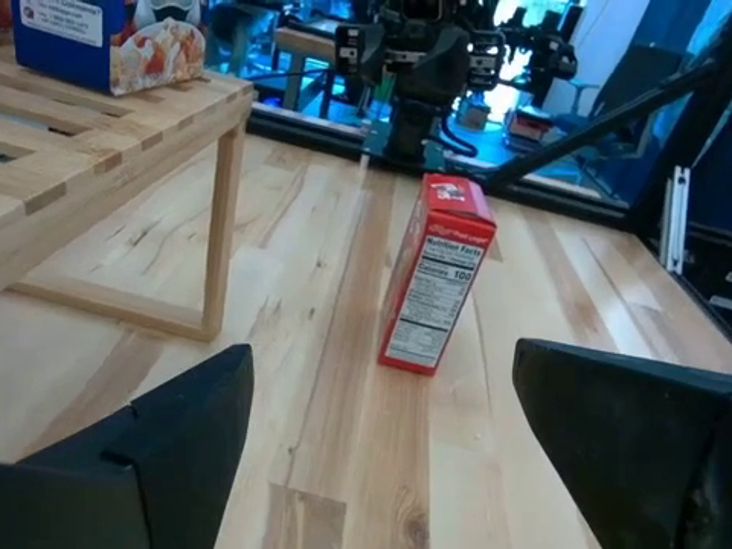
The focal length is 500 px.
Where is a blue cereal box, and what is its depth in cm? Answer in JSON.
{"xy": [121, 46], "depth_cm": 18.3}
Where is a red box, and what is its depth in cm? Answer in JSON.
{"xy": [449, 235], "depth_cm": 30.2}
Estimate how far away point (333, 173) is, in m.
0.691
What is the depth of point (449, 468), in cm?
29.4
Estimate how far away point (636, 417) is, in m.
0.068
